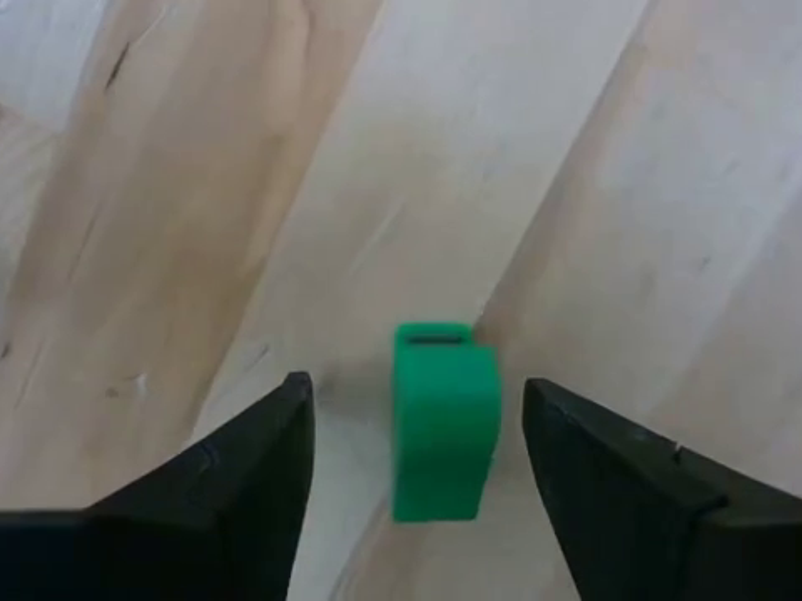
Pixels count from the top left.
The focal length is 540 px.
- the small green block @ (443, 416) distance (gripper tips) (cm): 1.1
